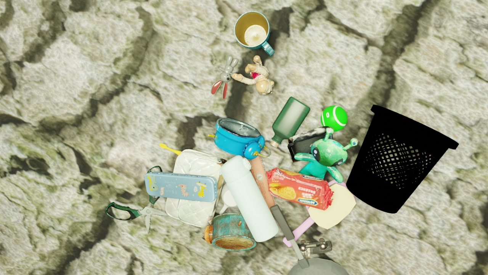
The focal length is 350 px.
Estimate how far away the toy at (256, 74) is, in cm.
89.6
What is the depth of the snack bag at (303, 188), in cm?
87.4
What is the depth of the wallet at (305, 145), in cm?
88.2
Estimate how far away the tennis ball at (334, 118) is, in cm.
87.3
